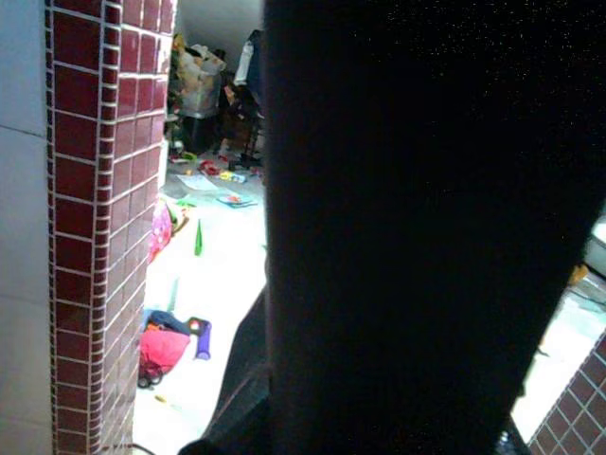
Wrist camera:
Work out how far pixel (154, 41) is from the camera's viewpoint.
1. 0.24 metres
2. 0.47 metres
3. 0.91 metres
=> 2.
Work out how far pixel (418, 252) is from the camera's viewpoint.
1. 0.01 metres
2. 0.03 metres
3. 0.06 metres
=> 3.
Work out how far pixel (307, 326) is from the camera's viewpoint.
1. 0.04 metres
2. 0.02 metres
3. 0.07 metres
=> 3.
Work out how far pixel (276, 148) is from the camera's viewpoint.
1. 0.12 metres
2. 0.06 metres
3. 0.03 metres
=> 2.
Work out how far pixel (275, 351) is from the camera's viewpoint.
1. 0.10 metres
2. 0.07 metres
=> 2.
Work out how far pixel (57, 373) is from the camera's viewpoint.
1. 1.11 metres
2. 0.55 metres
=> 2.
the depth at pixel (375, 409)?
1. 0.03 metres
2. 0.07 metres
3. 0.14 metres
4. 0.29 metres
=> 2.
